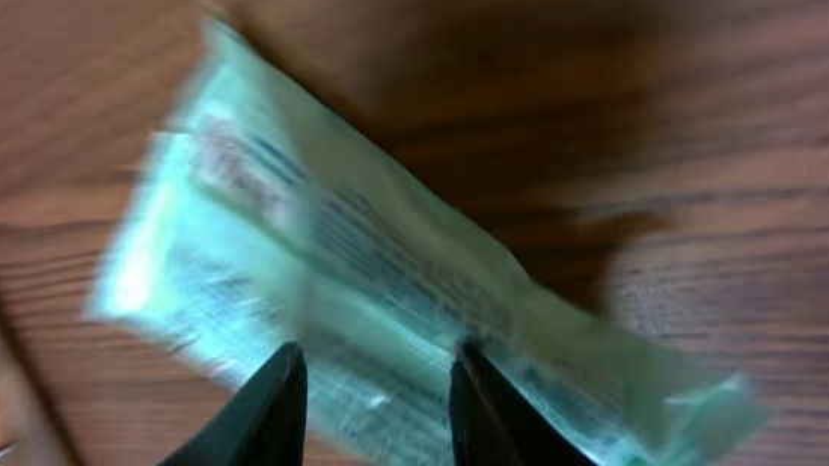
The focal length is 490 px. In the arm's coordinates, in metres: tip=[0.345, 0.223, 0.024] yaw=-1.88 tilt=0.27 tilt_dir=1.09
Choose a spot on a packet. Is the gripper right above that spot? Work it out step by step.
Packet: pixel (288, 242)
Going straight down, the gripper lands at: (410, 283)
Gap right in the image ≈ -0.034 m
Gap up in the image ≈ 0.007 m
Image right, in the arm's axes = (cos(yaw), sin(yaw)) = (cos(-1.88), sin(-1.88)) = (-0.304, -0.953)
Image up, in the arm's axes = (-sin(yaw), cos(yaw)) = (0.953, -0.304)
Move = gap right × image right + gap up × image up = -0.034 × (-0.304, -0.953) + 0.007 × (0.953, -0.304) = (0.017, 0.030) m
Target = tip + move = (0.345, 0.223) + (0.017, 0.030) = (0.362, 0.253) m
Length of the move = √(0.017² + 0.030²) = 0.034 m
Lined up (within 0.02 m)? 0.034 ≥ 0.02, so no
